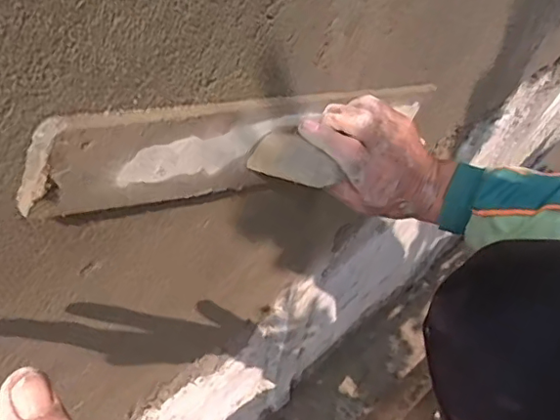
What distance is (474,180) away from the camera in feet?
1.73

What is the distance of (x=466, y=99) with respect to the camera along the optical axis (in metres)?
0.89

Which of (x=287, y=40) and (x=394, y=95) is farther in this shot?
(x=394, y=95)

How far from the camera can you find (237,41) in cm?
35.2

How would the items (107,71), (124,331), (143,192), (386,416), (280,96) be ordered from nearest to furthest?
(107,71)
(143,192)
(280,96)
(124,331)
(386,416)

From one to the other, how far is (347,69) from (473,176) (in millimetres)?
160

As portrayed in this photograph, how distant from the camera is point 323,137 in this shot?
47.3 centimetres

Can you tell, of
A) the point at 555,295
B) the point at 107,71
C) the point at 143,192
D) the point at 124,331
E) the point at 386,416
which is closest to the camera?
the point at 107,71

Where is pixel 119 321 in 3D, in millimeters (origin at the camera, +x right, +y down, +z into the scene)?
(-156, 109, 542)

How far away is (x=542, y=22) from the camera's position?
2.855ft

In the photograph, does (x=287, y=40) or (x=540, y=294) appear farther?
(x=287, y=40)

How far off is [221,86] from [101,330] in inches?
11.10

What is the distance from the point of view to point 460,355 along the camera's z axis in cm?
34.8

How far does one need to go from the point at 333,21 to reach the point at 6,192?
0.26 m

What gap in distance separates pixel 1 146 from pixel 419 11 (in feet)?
1.28

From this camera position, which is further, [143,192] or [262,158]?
[262,158]

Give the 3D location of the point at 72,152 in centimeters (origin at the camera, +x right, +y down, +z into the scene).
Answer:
(-11.1, -3.1, 29.9)

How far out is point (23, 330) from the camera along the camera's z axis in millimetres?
427

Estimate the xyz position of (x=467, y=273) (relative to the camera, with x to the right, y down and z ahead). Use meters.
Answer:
(0.123, 0.042, 0.363)

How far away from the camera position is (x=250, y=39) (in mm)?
360

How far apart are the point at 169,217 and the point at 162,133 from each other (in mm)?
123

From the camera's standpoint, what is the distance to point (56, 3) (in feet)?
0.79

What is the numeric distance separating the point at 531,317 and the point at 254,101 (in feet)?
0.78
